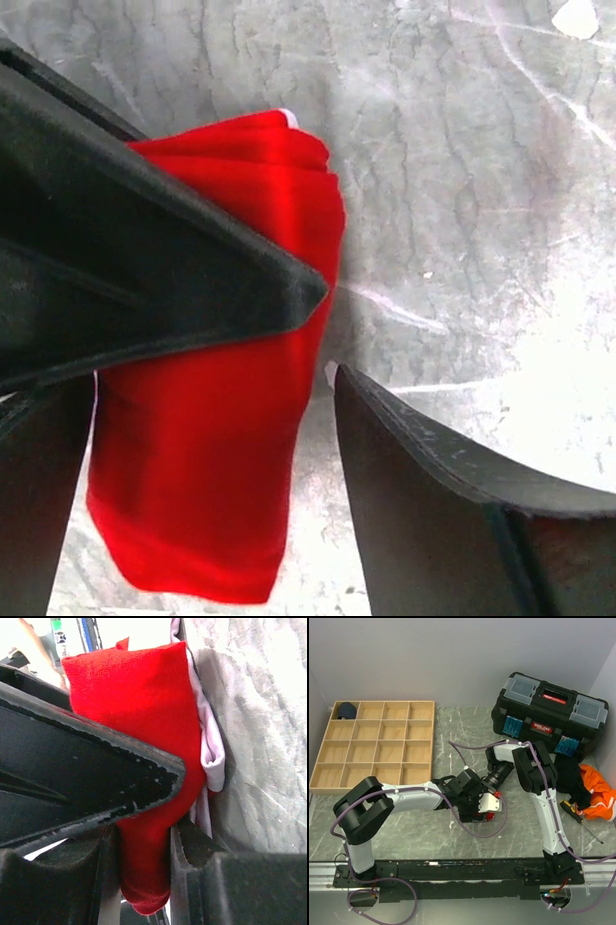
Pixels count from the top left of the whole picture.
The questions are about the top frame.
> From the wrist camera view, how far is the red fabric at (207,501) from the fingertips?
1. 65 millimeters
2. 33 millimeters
2
